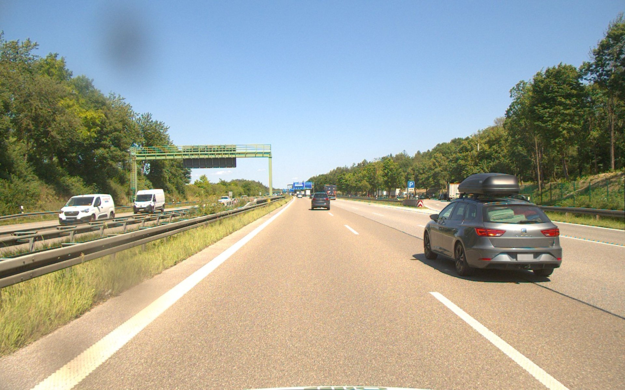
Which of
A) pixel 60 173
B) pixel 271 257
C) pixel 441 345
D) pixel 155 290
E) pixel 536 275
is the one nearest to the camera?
pixel 441 345

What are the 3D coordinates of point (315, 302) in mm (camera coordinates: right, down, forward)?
(-31, 1541, 7695)

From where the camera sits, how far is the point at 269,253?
14295 millimetres

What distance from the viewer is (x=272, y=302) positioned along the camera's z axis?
25.5ft

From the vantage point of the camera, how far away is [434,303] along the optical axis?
779cm

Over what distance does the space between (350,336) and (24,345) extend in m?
3.36

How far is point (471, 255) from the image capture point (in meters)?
9.74

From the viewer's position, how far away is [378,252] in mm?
14628

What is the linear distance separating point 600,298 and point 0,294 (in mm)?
8230

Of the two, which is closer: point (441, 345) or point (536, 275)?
point (441, 345)

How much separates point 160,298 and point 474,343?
4788mm

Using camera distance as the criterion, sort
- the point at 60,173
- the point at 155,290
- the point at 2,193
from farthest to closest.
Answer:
1. the point at 60,173
2. the point at 2,193
3. the point at 155,290

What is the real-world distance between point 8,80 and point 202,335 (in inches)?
2313

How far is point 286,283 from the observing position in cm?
939

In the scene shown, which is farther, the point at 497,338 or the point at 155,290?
the point at 155,290

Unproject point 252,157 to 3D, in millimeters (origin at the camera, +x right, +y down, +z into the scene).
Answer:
(-9751, -4886, 79173)

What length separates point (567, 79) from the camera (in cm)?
5129

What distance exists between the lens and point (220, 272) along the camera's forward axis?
10.6 metres

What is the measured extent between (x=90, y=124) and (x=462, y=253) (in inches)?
2482

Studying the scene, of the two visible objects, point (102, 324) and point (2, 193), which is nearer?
point (102, 324)

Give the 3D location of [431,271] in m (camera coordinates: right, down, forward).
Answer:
(2.34, 1.57, 10.86)

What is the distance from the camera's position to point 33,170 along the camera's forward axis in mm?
56271

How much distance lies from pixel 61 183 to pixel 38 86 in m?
12.9
